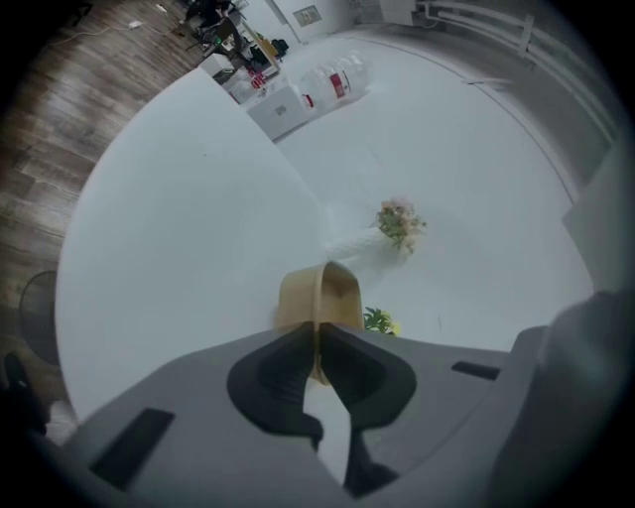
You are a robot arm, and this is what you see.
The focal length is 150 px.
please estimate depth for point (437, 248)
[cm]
About 45.6 cm.
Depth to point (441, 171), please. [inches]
Roughly 18.9 in.
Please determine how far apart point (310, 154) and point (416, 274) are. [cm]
The distance is about 81.2 cm.
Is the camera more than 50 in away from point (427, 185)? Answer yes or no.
no
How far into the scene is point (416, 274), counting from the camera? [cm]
Estimated at 47.3 cm.
